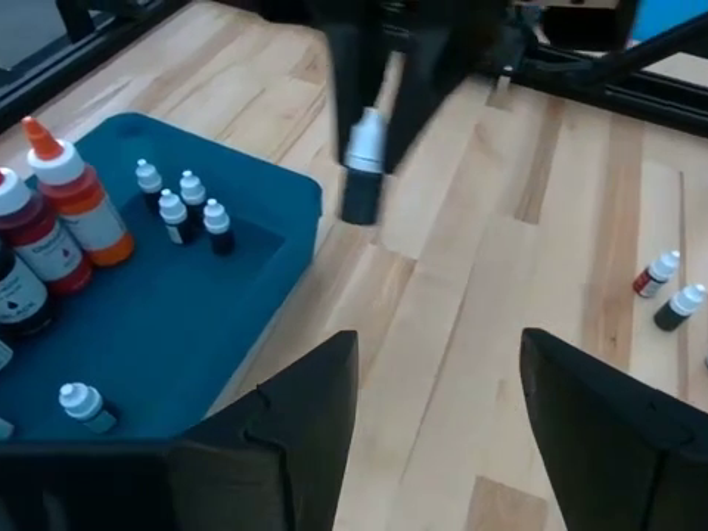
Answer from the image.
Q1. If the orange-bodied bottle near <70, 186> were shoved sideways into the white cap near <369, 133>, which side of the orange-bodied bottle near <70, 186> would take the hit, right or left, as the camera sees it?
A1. Right.

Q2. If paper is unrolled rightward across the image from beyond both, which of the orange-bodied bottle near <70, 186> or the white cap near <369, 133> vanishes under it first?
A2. The orange-bodied bottle.

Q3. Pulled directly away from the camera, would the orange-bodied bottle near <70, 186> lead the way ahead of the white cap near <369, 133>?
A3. Yes.

